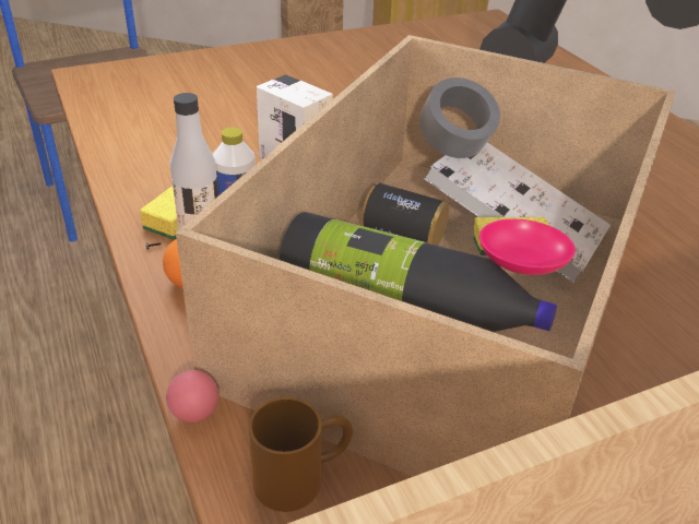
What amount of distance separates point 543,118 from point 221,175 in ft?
1.611

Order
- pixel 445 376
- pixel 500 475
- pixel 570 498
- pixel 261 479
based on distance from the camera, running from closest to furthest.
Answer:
pixel 500 475 → pixel 570 498 → pixel 445 376 → pixel 261 479

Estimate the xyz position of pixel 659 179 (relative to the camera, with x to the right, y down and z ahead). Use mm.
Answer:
(526, -140, 1274)

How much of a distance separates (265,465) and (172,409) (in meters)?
0.152

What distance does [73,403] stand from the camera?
193.9 centimetres

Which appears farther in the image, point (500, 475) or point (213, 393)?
point (213, 393)

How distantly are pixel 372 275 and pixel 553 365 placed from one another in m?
0.264

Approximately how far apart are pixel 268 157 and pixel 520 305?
32.6 cm

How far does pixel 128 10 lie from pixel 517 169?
1.857 metres

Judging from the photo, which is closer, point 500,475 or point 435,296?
point 500,475

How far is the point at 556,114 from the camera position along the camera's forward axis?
112.0 centimetres

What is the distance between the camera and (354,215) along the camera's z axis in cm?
115.3

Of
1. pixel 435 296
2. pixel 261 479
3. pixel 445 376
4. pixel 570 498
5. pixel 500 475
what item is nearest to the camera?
pixel 500 475

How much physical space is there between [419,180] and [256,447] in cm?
65.4

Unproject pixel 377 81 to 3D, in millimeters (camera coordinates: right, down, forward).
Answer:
(40, -260, 1076)

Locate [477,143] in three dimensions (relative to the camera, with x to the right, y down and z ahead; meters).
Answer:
(0.181, -0.167, 1.055)

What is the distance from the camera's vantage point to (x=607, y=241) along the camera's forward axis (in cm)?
112.0

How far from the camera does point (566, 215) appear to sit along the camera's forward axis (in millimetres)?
1085

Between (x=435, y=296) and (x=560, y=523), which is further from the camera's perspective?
(x=435, y=296)

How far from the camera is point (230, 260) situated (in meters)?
0.722

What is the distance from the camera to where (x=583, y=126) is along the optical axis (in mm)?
1111

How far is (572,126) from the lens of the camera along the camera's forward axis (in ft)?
3.669

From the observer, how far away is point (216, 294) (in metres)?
0.761
